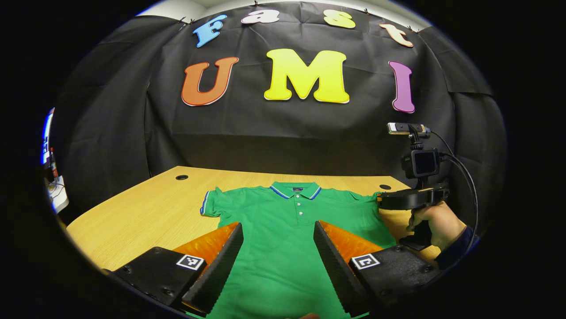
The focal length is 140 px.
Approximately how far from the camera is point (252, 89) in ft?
1.652

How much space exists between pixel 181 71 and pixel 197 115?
34.8 cm

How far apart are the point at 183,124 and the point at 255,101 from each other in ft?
1.190

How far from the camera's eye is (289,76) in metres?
0.478

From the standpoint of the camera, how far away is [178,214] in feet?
0.893

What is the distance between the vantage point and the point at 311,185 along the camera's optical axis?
1.490ft

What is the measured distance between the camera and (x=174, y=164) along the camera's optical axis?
58.4 centimetres

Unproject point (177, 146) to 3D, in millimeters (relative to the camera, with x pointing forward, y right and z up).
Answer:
(552, -508, 85)

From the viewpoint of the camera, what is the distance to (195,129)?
0.533m

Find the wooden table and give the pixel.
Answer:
(141, 212)

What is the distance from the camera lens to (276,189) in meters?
0.438

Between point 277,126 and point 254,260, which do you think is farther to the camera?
point 277,126

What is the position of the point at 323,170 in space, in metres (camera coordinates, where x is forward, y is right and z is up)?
(0.572, 0.176, -0.040)

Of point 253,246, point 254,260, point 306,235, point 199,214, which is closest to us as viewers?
point 254,260

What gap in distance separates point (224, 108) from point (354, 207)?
615 mm

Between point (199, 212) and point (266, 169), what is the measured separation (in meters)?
0.338

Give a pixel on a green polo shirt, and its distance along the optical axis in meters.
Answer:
[283, 208], 0.345 meters

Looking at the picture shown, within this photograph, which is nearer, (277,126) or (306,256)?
(306,256)

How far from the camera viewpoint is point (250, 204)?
0.355 m
